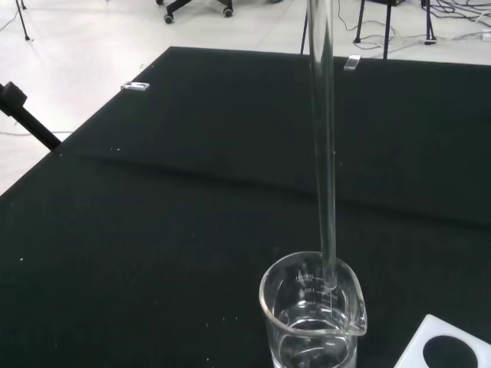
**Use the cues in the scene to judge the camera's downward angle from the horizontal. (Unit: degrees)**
around 40 degrees

